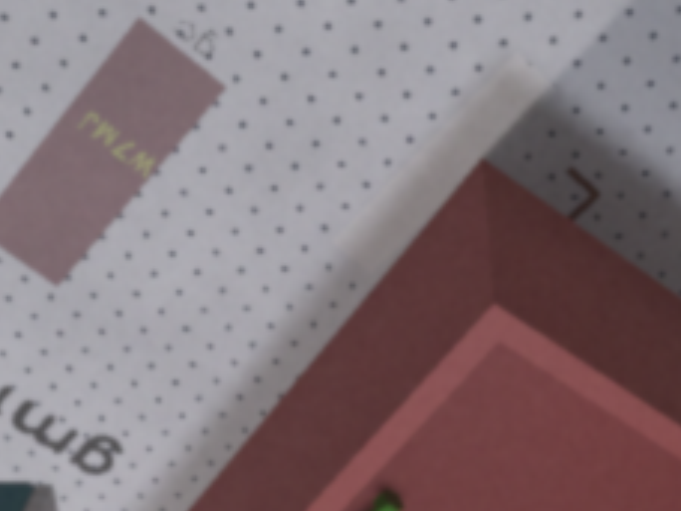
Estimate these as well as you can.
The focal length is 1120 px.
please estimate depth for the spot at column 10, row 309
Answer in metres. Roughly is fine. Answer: 0.31
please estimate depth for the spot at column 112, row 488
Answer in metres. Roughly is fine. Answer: 0.34
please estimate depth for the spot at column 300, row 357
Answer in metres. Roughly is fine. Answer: 0.31
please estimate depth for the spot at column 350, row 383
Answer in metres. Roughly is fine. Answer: 0.27
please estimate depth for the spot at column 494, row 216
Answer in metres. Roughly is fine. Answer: 0.25
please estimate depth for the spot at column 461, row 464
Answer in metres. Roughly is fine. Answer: 0.32
